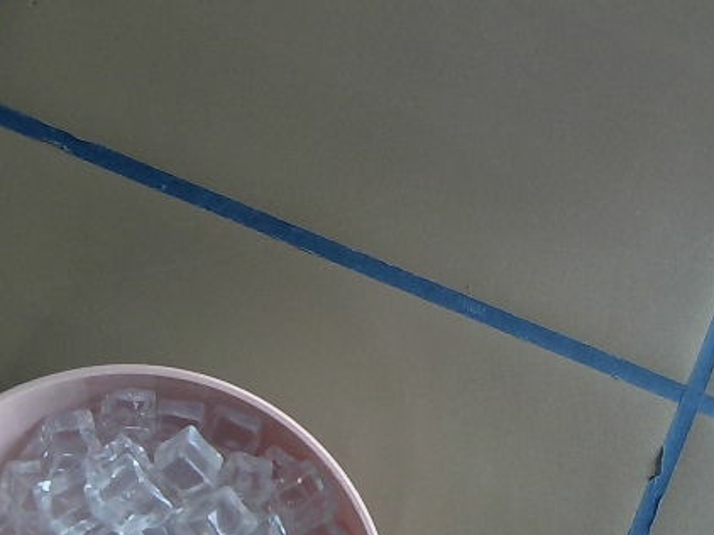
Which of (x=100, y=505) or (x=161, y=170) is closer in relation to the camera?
(x=100, y=505)

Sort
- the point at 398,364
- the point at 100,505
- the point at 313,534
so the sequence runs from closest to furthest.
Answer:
the point at 100,505
the point at 313,534
the point at 398,364

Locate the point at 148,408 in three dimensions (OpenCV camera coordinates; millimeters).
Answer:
(-90, 61, 344)

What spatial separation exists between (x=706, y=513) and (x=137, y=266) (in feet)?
1.036

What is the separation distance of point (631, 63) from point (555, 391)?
176mm

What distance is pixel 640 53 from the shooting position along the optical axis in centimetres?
40.4

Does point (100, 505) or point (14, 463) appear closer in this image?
point (100, 505)

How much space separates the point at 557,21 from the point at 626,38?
0.038 meters

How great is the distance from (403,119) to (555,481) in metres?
0.201

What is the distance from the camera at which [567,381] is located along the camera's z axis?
1.287 feet

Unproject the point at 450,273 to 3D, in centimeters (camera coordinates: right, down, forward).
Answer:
(4.8, 0.3, 39.7)

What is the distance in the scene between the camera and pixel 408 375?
1.291 feet

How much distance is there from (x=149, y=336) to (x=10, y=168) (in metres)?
0.107

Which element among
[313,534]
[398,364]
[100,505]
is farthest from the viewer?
[398,364]

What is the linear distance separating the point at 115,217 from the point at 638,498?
30.0cm

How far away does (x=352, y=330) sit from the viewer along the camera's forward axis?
0.396m

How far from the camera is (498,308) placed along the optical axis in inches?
15.57

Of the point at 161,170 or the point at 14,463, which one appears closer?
the point at 14,463

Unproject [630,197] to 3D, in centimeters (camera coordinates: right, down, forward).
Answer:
(14.2, -3.7, 39.9)

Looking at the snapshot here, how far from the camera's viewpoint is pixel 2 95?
1.333 feet

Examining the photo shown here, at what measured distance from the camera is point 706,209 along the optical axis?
0.398m

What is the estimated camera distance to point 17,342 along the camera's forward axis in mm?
397

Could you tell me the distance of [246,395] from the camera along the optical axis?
0.978 ft
